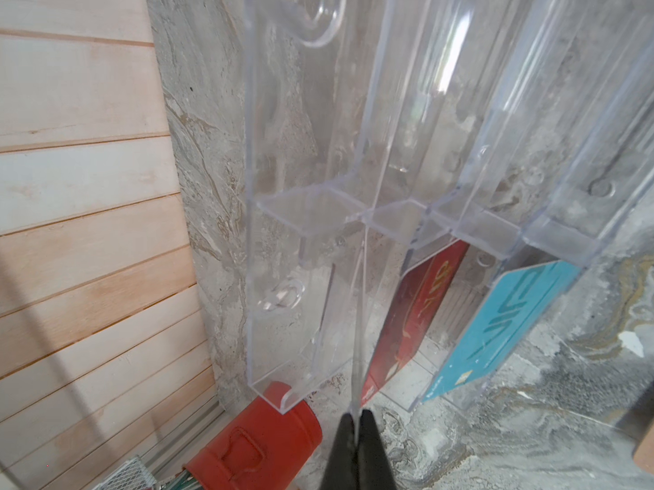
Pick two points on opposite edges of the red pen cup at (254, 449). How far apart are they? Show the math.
Physical size ≈ 8.7 cm
Edge pixels: (229, 423), (288, 485)
Size in pixels = √((288 - 229)² + (485 - 423)²) = 86 px
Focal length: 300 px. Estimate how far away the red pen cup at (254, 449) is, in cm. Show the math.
Distance = focal length × physical size / size in pixels = 300 × 8.7 / 86 = 30.3 cm
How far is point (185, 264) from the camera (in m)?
0.414
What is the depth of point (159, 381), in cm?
46.6
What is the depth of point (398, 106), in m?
0.156
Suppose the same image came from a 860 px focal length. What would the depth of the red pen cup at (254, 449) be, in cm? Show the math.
Distance = focal length × physical size / size in pixels = 860 × 8.7 / 86 = 87.0 cm
